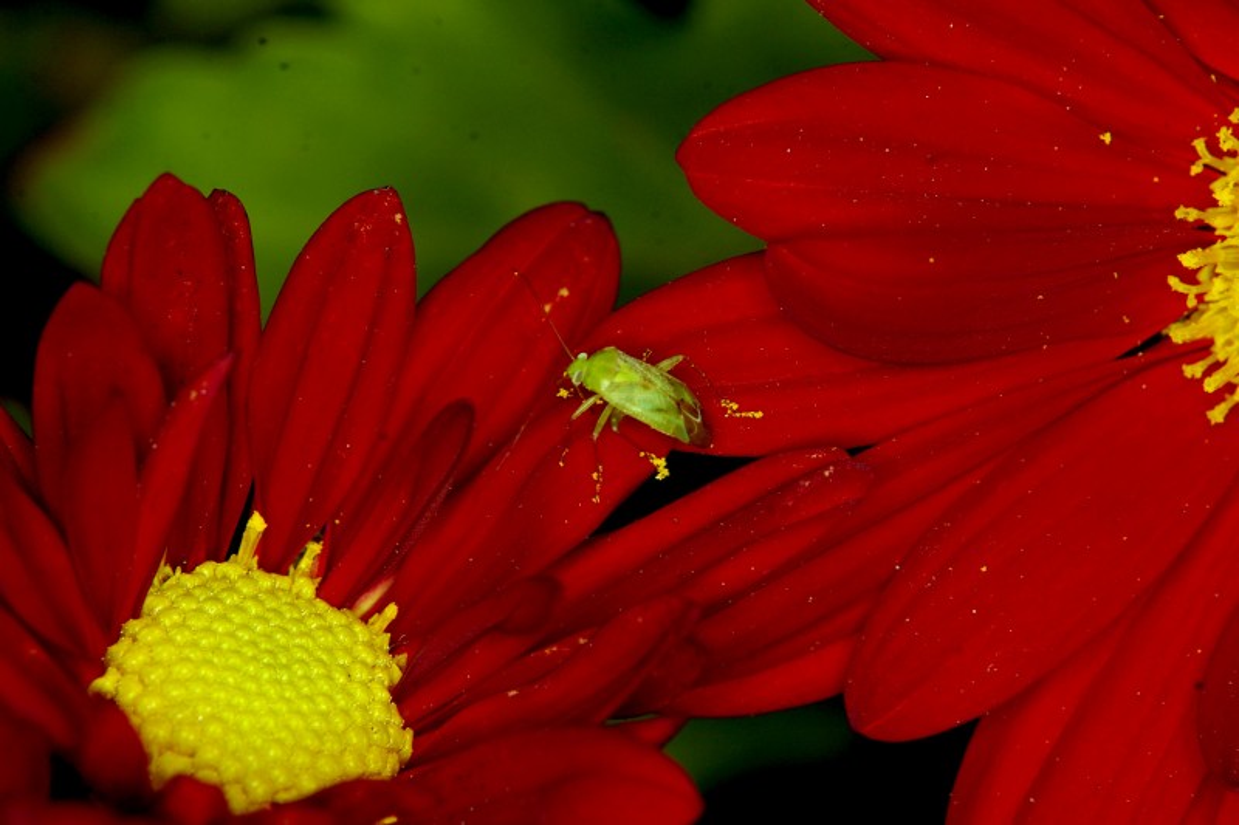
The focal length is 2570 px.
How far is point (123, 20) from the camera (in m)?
0.11
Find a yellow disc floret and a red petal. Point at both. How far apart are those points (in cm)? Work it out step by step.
Yellow disc floret: pixel (256, 683), depth ≈ 9.2 cm
Red petal: pixel (803, 367), depth ≈ 10.4 cm
Difference across the image ≈ 2.3 cm
Depth difference = 10.4 - 9.2 = 1.2 cm
Distance = sqrt(difference across the image^2 + depth difference^2) = sqrt(2.3^2 + 1.2^2) = 2.6 cm
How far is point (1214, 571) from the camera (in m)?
0.10
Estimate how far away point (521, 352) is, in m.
0.10
